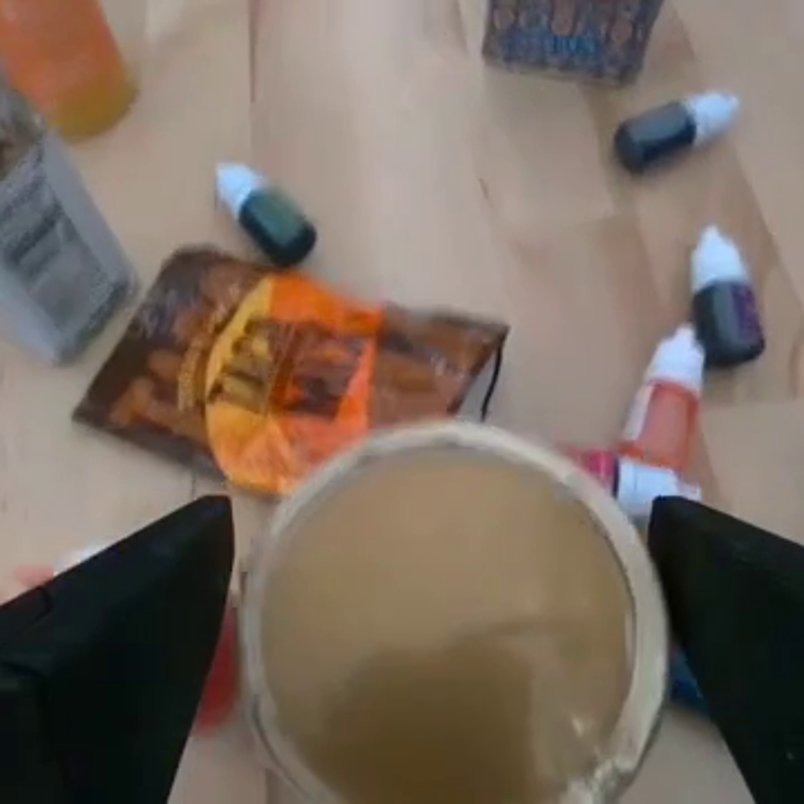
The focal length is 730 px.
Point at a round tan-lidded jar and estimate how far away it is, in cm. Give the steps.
Pixel: (443, 615)
Endpoints: (242, 611), (664, 611)
Apparent span = 664 - 242 = 422 px
Real span ~ 5.5 cm
Distance = focal length * real span / apparent span = 730 * 5.5 / 422 = 9.5 cm
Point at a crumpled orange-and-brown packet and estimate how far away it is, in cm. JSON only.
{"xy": [289, 380], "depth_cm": 22.7}
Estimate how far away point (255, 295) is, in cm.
24.9
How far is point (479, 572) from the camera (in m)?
0.10
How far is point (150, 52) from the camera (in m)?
0.31
